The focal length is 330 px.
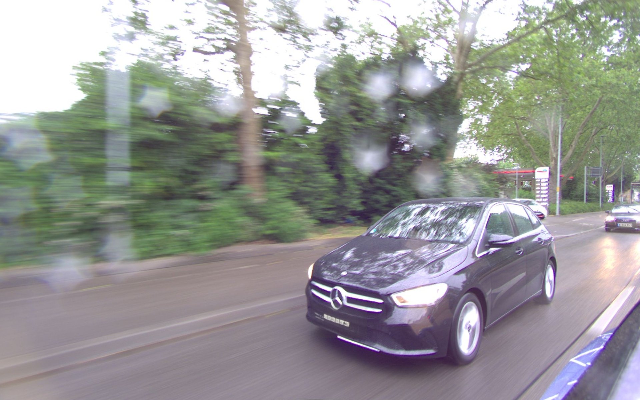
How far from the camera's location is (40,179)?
6.22 m

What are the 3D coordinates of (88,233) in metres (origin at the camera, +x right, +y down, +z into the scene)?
(-4.42, 0.70, 6.44)

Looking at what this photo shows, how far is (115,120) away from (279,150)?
481cm

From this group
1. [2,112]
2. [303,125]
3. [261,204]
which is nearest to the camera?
[2,112]

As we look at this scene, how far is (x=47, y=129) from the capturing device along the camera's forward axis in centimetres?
630

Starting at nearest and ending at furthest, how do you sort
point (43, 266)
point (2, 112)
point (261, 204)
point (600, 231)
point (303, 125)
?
point (43, 266)
point (2, 112)
point (261, 204)
point (303, 125)
point (600, 231)

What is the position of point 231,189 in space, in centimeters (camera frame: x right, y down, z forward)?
(-257, -20, 1004)

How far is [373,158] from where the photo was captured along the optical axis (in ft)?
44.8

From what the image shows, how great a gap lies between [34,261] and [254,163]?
5.56m

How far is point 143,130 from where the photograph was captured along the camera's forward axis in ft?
20.5

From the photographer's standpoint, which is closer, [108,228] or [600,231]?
[108,228]

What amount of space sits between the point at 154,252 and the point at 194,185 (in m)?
2.12

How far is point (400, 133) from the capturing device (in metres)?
14.6

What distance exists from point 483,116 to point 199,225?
3336 cm

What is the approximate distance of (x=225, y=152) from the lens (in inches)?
371

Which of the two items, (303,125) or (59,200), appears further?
(303,125)

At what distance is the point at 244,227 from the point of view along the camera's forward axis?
29.9 feet

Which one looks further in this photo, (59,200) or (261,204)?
(261,204)

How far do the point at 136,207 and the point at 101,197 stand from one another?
0.64 meters

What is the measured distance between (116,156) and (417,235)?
6.08 metres

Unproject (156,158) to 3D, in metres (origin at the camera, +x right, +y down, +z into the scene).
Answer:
(-3.60, -0.81, 7.46)

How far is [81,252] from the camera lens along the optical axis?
6432mm

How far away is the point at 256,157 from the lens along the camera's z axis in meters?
10.1
